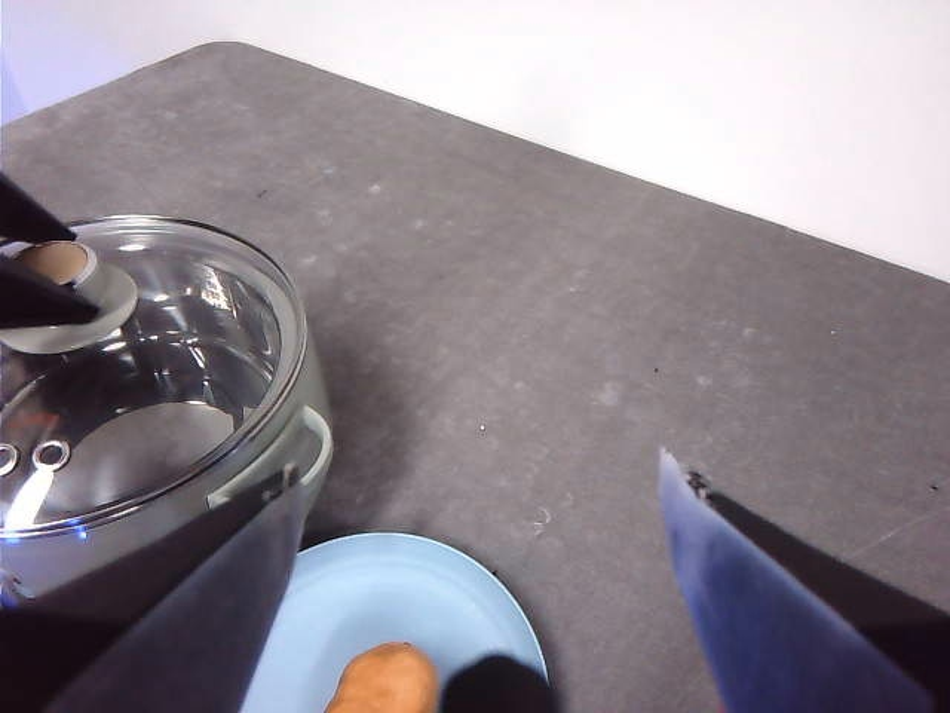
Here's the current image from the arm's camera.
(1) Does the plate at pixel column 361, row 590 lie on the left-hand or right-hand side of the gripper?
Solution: left
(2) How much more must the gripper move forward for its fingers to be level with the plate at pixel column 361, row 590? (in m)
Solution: 0.228 metres
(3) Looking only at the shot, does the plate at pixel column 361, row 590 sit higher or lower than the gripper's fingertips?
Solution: lower
